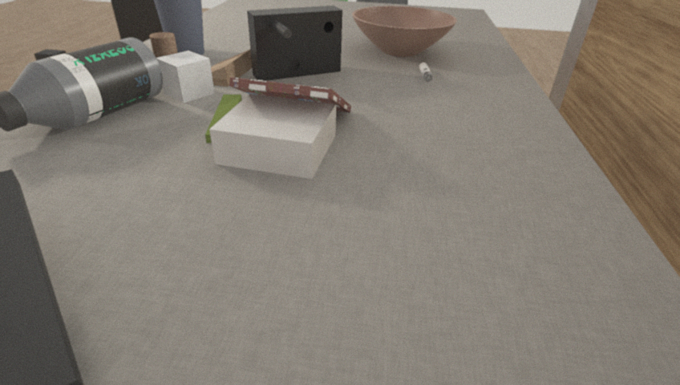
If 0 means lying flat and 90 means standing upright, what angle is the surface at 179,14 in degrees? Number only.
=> 85
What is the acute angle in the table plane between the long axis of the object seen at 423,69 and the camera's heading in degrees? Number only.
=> 0
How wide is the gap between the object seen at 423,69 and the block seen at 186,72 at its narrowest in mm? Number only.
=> 250
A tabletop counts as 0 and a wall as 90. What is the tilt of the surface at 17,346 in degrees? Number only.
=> 18
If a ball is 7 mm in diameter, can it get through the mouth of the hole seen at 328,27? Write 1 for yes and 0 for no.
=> 1
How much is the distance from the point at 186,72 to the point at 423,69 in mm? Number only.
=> 283
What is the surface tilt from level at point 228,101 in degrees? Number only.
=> 0
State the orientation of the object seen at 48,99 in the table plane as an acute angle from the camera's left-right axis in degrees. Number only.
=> 61
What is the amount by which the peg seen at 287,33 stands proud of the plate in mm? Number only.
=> 40
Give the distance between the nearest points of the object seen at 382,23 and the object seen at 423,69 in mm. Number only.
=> 33
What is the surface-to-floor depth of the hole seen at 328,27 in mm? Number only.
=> 16
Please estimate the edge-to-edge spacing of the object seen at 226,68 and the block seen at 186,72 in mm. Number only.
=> 5
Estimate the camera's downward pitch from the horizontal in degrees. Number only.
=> 35
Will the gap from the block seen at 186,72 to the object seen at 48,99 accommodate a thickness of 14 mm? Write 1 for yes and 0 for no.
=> 0
